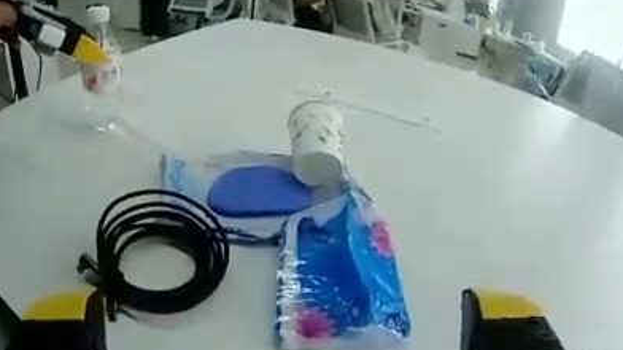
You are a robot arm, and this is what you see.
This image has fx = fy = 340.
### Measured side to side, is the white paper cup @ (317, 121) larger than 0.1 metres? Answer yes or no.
no

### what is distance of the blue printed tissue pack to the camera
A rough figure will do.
~0.23 metres

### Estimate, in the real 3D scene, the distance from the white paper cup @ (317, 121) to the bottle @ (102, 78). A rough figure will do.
~0.29 metres

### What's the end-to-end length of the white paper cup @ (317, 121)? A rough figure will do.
~0.10 metres

